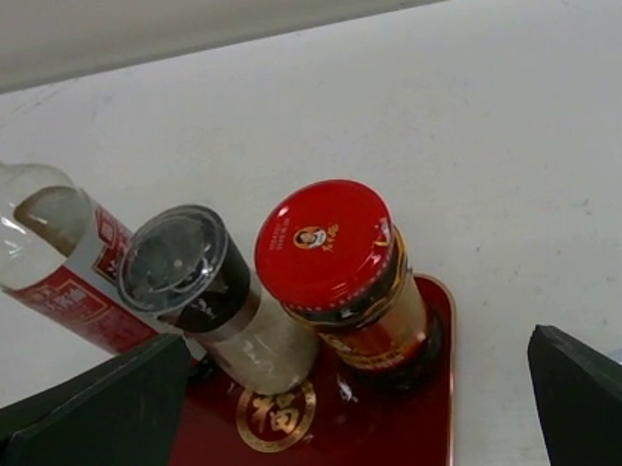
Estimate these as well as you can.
| grip width for the gold emblem at (274,424) (inches) | 1.4 |
| the red-lidded jar at (332,256) span across (inches) | 2.3 |
| far object the gold emblem at (274,424) vs the red-lidded jar at (332,256) | gold emblem |
